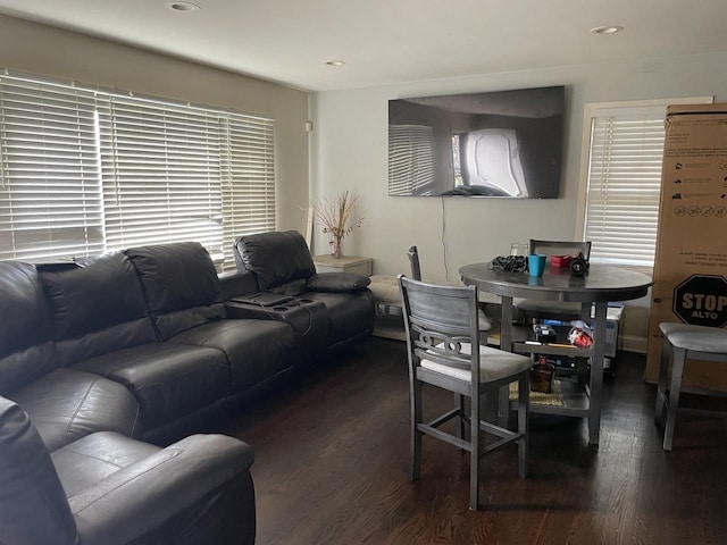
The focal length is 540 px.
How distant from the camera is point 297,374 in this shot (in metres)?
3.71

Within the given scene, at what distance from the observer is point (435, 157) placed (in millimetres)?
4988

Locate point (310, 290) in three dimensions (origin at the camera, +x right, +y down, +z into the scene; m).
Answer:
(-0.45, 0.15, 4.54)

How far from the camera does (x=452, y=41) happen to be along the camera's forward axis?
143 inches

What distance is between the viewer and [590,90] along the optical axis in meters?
4.34

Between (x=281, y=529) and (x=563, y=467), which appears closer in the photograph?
(x=281, y=529)

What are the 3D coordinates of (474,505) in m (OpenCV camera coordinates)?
(0.47, 1.00, 2.29)

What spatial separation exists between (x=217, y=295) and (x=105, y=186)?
1098 millimetres

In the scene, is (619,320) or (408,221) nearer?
(619,320)

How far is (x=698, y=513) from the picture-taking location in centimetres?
226

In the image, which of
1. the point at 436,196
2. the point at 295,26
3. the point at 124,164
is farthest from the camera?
the point at 436,196

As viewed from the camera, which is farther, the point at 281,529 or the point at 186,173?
the point at 186,173

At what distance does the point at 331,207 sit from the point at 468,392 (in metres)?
3.73

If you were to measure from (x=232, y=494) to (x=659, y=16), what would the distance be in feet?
10.8

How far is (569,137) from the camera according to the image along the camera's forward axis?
175 inches

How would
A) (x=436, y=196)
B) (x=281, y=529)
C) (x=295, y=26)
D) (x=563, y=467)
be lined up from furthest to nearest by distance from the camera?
(x=436, y=196) > (x=295, y=26) > (x=563, y=467) > (x=281, y=529)

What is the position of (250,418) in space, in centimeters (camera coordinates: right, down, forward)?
(-67, 87, 320)

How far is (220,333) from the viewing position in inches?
130

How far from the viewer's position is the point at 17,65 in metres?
3.21

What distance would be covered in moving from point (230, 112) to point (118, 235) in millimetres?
1521

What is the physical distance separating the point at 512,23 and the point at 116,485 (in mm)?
3120

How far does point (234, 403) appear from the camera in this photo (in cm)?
309

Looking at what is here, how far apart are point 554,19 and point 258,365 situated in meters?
2.67
